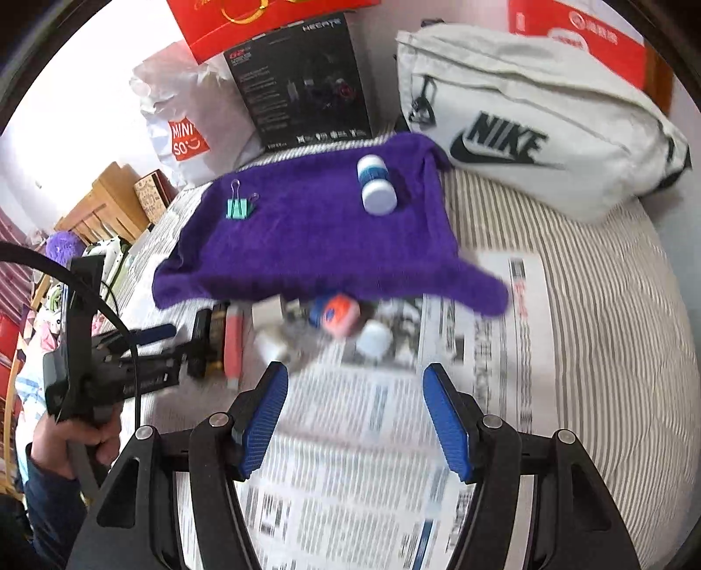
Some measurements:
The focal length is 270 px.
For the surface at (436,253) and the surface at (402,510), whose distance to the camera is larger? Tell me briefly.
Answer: Looks like the surface at (436,253).
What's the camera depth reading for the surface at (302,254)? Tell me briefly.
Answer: It's roughly 0.278 metres from the lens.
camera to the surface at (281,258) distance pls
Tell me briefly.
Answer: It's 0.282 metres away.
